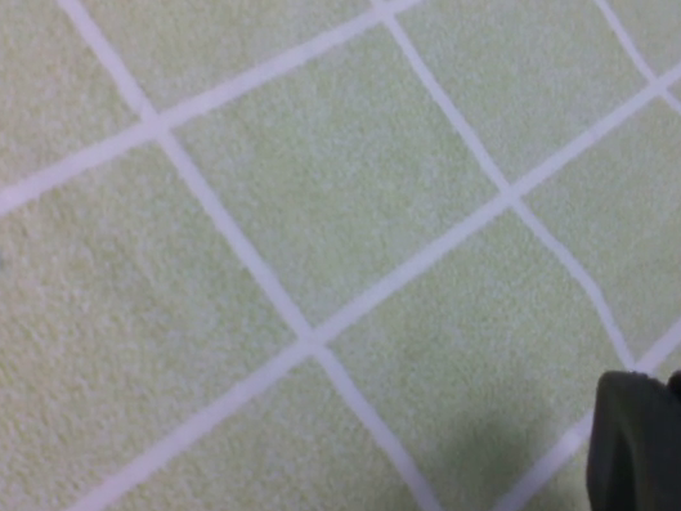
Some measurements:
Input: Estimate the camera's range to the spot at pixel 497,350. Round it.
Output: 13 cm
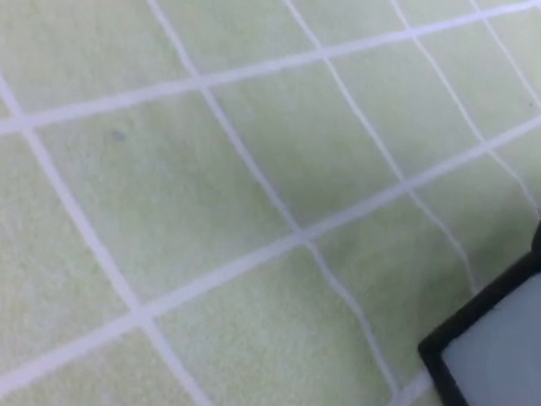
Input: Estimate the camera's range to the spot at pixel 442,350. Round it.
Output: 20 cm
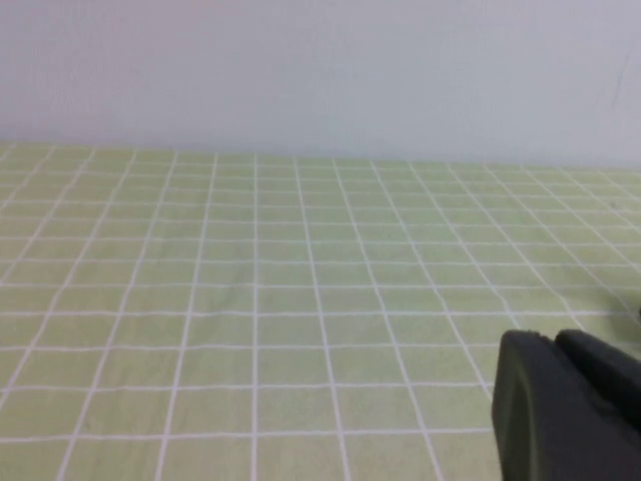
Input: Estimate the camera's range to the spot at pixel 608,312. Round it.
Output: 47 cm
